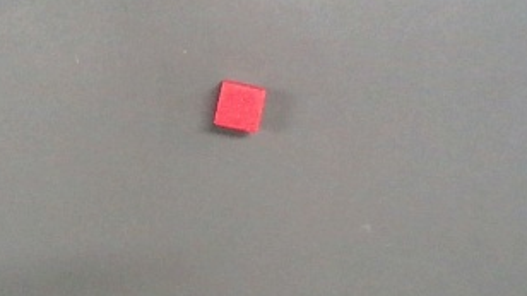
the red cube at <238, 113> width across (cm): 3.8
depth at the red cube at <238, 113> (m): 0.548
